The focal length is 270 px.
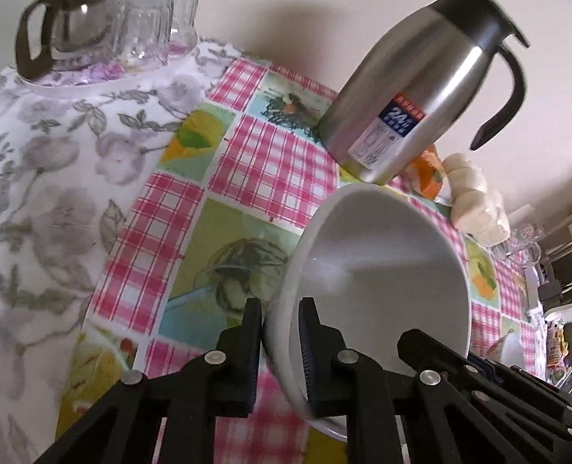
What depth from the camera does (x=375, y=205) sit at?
0.417 feet

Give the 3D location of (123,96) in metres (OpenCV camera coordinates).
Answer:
(-0.173, -0.148, 0.227)

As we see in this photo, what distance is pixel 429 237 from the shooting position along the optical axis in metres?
0.135

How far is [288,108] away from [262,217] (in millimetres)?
175

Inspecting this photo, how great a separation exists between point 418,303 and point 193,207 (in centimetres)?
17.6

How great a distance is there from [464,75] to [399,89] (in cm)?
7.4

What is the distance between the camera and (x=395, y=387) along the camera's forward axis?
0.064 m

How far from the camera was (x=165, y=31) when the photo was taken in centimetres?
22.8

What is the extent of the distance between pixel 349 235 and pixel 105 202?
0.586 feet

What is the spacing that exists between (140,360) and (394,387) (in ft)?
0.497

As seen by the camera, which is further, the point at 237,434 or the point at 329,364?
the point at 237,434

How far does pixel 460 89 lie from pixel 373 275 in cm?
21.5

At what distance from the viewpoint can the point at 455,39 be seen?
6.56 inches

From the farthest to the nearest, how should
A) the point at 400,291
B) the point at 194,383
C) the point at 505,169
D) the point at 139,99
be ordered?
the point at 505,169, the point at 139,99, the point at 400,291, the point at 194,383

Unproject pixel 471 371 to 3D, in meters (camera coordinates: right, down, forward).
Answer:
(0.080, 0.058, 0.084)

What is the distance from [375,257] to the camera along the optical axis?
151 mm

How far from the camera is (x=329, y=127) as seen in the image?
303mm

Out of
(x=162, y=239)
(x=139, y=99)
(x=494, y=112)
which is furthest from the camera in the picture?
(x=494, y=112)

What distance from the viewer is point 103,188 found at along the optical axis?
179mm

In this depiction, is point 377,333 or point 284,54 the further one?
point 284,54

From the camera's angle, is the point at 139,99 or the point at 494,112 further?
the point at 494,112

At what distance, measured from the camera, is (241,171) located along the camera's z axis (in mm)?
240

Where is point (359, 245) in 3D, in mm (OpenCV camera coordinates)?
(41, 7, 147)
